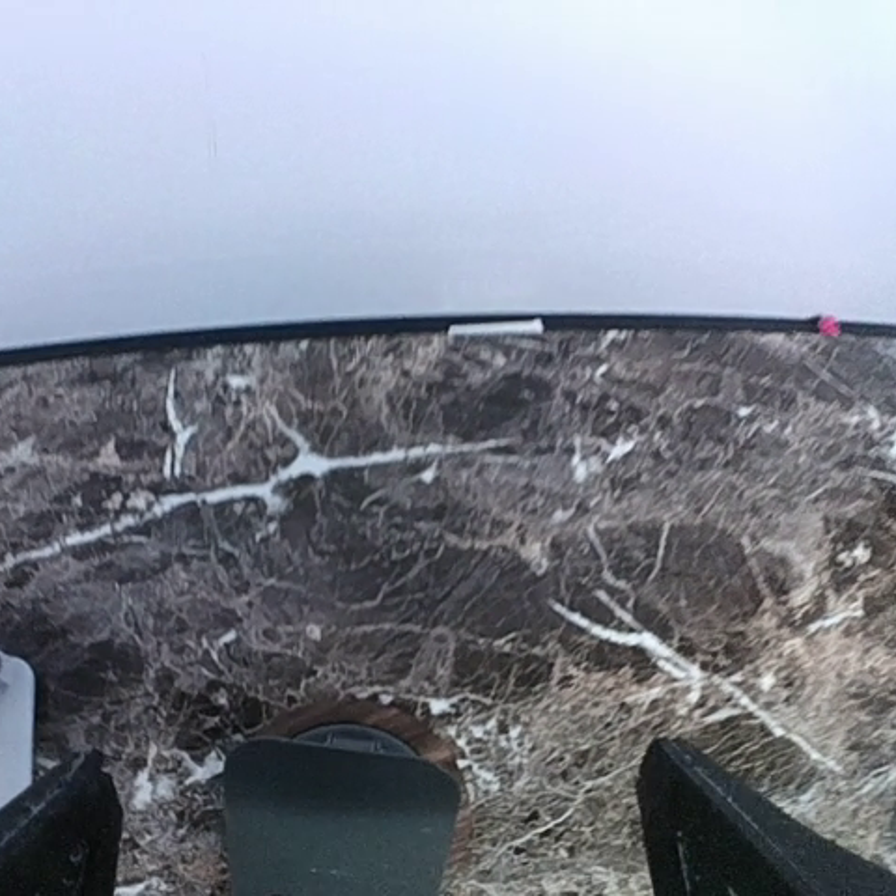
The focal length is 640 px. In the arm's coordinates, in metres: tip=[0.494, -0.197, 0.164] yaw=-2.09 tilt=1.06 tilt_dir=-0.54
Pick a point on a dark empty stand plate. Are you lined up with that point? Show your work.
Dark empty stand plate: pixel (338, 816)
Going straight down, the gripper lands at: (369, 822)
Offset right in the picture ~ -0.008 m
Offset up in the picture ~ 0.002 m
Picture right, in the arm's axes = (cos(yaw), sin(yaw)) = (cos(-2.09), sin(-2.09)) = (-0.496, -0.868)
Picture up, in the arm's axes = (-sin(yaw), cos(yaw)) = (0.868, -0.496)
Move = offset right * picture right + offset up * picture up = -0.008 * (-0.496, -0.868) + 0.002 * (0.868, -0.496) = (0.006, 0.006) m
Goal = tip + move = (0.494, -0.197) + (0.006, 0.006) = (0.500, -0.191) m
Length of the move = sqrt(0.006**2 + 0.006**2) = 0.008 m
Lined up (within 0.02 m)? 0.008 < 0.02, so yes
